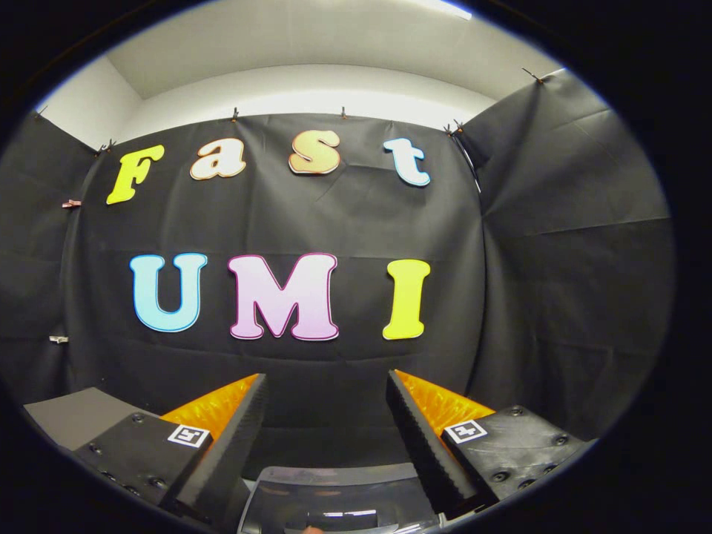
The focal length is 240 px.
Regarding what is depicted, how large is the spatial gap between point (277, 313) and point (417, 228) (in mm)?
600

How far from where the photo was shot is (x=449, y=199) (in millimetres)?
923

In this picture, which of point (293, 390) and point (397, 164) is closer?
point (293, 390)

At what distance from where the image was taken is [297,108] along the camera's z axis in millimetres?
882

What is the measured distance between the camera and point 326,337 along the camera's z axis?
0.757 meters

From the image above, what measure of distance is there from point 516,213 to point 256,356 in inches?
43.12

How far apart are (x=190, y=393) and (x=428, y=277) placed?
3.322 feet

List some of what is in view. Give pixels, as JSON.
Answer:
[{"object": "translucent lid", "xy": [337, 492]}]

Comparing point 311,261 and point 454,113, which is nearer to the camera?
point 311,261

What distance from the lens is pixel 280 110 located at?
0.864 m

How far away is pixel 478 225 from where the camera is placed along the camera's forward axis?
915mm

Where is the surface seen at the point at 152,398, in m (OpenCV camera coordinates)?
(-0.797, 0.606, 0.564)

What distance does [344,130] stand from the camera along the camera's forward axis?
896mm

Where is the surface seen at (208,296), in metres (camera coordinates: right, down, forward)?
(-0.487, 0.109, 0.699)

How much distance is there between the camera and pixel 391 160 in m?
0.914

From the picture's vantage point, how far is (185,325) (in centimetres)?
66.2

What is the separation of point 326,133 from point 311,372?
3.472ft

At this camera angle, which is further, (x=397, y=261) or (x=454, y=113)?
(x=454, y=113)
